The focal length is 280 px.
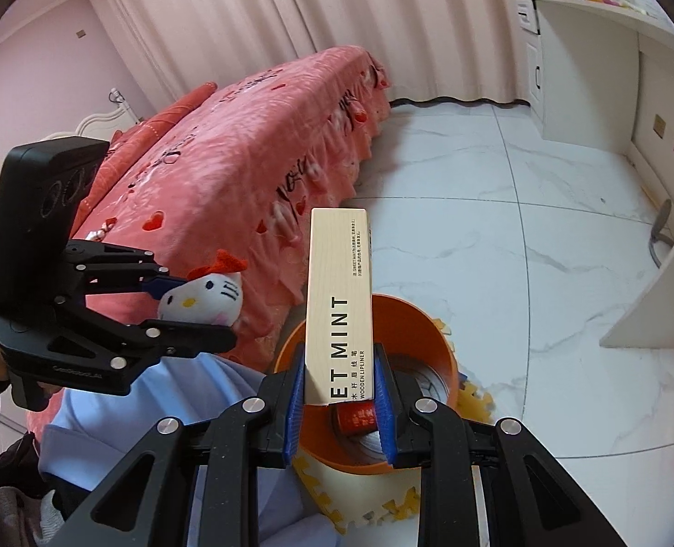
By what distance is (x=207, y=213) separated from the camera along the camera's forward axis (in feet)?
1.512

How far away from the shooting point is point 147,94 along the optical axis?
1.777 m

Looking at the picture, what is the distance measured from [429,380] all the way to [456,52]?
1.621 metres

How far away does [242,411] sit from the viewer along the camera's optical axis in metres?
0.072

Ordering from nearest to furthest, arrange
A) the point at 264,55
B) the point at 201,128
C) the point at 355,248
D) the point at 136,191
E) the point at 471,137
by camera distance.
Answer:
the point at 355,248 < the point at 136,191 < the point at 201,128 < the point at 471,137 < the point at 264,55

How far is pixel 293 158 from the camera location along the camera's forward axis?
2.165 ft

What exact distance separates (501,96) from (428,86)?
0.444 metres

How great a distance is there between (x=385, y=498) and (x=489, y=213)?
2.834 ft

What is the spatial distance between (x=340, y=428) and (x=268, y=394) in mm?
473

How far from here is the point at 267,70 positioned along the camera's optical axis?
3.831 ft

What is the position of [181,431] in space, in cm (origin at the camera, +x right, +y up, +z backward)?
(-4.3, -4.3, -6.0)

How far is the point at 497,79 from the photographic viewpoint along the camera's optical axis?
1126 mm

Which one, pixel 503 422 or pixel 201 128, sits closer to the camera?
pixel 503 422

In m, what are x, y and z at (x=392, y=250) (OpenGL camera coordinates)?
(0.170, 0.070, -0.870)

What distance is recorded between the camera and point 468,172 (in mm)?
982

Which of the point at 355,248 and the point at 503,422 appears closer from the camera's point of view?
the point at 503,422

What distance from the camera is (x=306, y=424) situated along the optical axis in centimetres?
36.5

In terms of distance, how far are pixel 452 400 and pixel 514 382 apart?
1.321 ft

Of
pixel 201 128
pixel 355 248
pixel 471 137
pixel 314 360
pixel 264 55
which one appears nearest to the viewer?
pixel 314 360

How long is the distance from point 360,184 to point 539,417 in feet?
3.365

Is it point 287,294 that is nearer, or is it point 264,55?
point 287,294

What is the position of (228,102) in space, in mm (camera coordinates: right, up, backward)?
(-426, 676, -913)

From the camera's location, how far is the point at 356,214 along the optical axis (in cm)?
13.6
